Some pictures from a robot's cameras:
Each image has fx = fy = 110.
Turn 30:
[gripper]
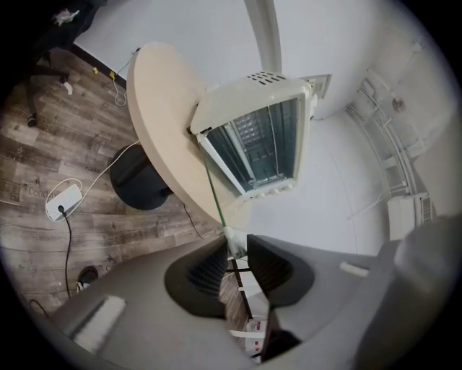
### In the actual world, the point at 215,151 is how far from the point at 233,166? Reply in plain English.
Best guess: 127 mm.

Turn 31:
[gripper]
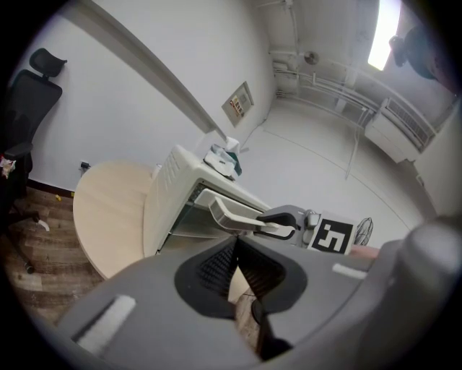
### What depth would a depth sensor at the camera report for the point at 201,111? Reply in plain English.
The depth is 1081 mm.

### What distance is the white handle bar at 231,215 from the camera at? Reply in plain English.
About 165 mm from the camera.

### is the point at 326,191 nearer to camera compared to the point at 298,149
yes

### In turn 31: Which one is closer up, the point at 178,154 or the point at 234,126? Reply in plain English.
The point at 178,154, I think.

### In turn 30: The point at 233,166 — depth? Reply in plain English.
Around 381 mm.

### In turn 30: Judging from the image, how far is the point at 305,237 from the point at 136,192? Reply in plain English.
I'd say 2049 mm.

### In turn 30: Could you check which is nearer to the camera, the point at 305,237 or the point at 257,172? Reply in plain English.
The point at 257,172 is nearer the lens.

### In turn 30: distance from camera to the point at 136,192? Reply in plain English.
Maybe 637 mm.

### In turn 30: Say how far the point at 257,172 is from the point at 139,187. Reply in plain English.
Approximately 839 mm.

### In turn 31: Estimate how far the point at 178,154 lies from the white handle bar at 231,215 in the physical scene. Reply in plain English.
Around 190 mm, point to point.

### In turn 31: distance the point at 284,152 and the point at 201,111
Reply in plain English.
~1365 mm

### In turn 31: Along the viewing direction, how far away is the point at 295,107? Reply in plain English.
It's roughly 1724 mm from the lens.

